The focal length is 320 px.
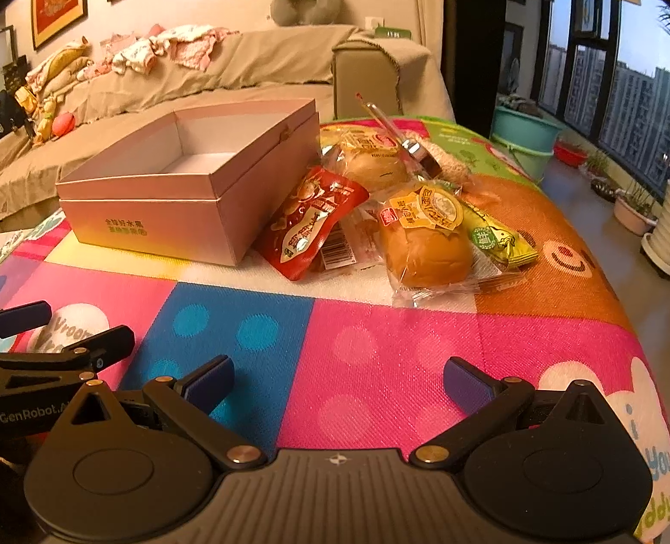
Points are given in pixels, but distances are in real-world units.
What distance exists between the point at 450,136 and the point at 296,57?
1.087 m

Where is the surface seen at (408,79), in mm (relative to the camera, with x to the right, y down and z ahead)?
(176, -466, 657)

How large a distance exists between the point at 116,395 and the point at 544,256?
27.2 cm

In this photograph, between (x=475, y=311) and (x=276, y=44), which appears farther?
(x=276, y=44)

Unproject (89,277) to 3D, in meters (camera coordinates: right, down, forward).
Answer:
(-0.203, 0.003, 0.208)

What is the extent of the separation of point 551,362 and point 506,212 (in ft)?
0.516

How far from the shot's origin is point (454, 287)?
181 mm

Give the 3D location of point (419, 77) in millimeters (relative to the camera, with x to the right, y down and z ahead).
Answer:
(201, -470, 649)

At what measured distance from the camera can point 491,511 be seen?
3.6 centimetres

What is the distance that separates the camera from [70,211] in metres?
0.214

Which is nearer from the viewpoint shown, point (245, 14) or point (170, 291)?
point (170, 291)

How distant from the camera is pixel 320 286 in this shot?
0.198 meters

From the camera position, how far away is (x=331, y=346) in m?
0.165

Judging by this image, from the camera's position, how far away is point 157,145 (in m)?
0.326

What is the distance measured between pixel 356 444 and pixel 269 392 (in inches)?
1.92

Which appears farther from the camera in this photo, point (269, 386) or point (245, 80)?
point (245, 80)

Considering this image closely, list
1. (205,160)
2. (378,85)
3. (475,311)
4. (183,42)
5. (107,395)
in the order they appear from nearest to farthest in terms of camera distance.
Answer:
(107,395) < (475,311) < (205,160) < (378,85) < (183,42)

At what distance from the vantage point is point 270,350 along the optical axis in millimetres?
163

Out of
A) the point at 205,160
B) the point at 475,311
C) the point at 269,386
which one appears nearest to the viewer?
the point at 269,386

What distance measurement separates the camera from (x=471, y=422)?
65 millimetres

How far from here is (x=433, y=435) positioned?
12.6cm

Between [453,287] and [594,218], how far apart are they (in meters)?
1.846

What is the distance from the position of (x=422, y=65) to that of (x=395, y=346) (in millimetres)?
730
